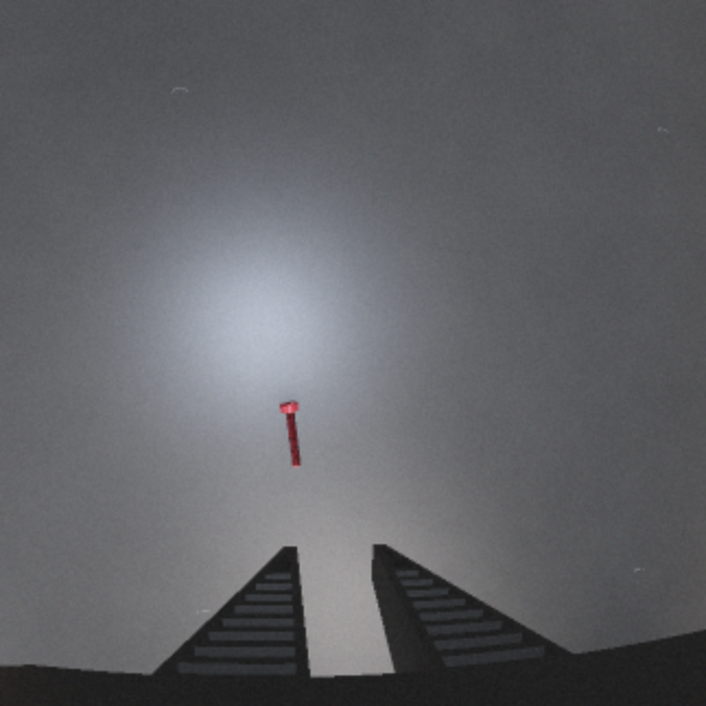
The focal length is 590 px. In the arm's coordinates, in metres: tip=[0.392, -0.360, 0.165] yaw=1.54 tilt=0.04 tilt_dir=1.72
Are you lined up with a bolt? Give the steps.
Bolt: at (291, 429)
Spot straight below the gripper: (302, 455)
Offset right in the image ≈ -0.005 m
Offset up in the image ≈ 0.013 m
Image right, in the arm's axes = (cos(yaw), sin(yaw)) = (cos(1.54), sin(1.54)) = (0.031, 1.000)
Image up, in the arm's axes = (-sin(yaw), cos(yaw)) = (-1.000, 0.031)
Move = offset right × image right + offset up × image up = -0.005 × (0.031, 1.000) + 0.013 × (-1.000, 0.031) = (-0.013, -0.005) m
Target = tip + move = (0.392, -0.360) + (-0.013, -0.005) = (0.379, -0.365) m
Length of the move = √((-0.013)² + (-0.005)²) = 0.014 m
Lined up (within 0.02 m)? 0.014 < 0.02, so yes
